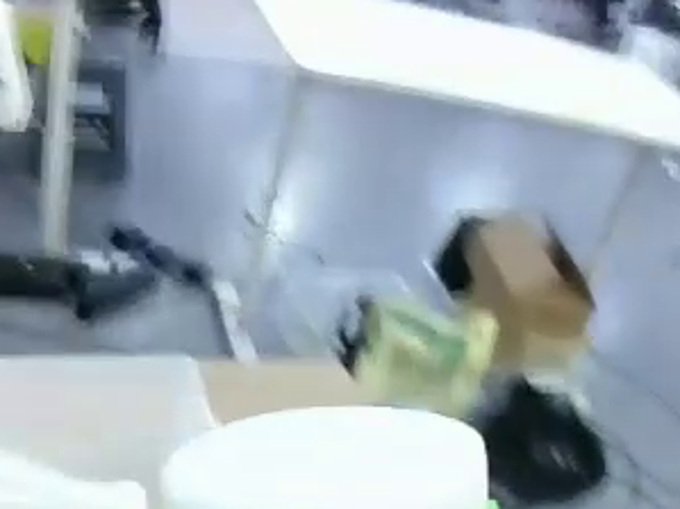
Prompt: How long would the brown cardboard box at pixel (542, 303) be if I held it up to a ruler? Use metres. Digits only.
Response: 0.433

